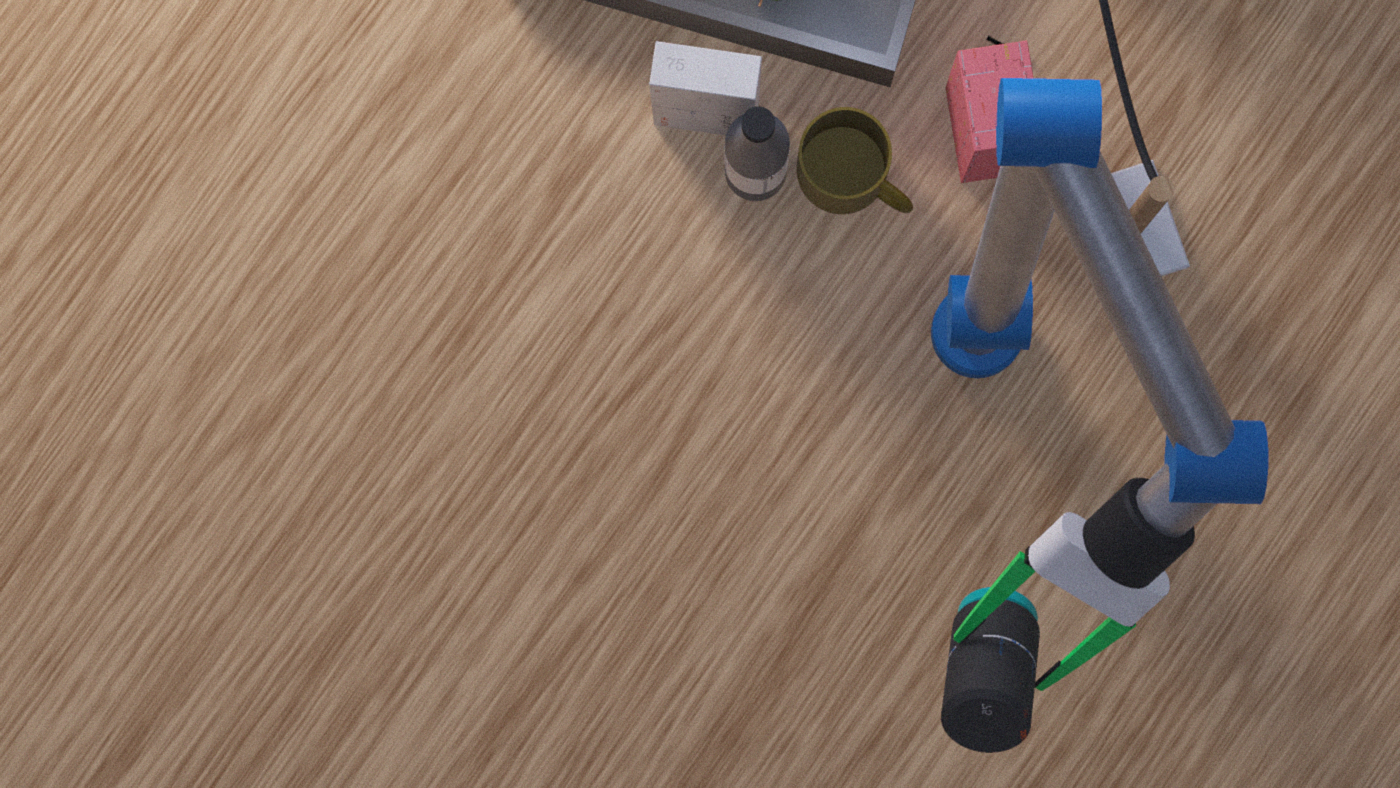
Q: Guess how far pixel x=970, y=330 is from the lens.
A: ~2.77 m
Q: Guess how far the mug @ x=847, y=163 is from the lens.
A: ~2.96 m
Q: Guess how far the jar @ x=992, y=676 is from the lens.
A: ~2.58 m
